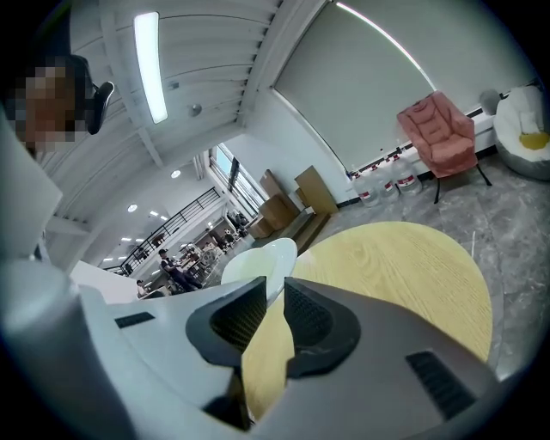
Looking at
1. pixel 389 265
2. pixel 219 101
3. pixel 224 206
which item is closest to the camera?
pixel 389 265

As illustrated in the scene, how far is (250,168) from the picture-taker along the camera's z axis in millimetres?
3246

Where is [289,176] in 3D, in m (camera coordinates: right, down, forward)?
(0.272, -0.776, 2.537)

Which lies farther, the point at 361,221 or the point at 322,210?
the point at 322,210

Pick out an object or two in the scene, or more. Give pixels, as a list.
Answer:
- plate (257, 261)
- pink armchair (438, 130)

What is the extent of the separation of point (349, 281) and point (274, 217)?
239.3 centimetres

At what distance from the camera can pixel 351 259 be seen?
295 millimetres

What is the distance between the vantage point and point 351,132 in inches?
53.79

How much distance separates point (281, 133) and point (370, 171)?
1.513 meters

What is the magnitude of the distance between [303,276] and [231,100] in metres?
2.677

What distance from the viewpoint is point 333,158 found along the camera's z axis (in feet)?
5.756

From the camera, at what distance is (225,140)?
2.325 m

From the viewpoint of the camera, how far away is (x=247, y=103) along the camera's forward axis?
186.1 centimetres

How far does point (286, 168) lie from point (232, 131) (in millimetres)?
1362

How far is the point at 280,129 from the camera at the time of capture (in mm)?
1939

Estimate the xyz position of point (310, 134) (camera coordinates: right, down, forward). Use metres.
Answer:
(0.511, -1.179, 1.684)

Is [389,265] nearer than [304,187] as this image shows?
Yes

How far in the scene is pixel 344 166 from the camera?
1.756 m
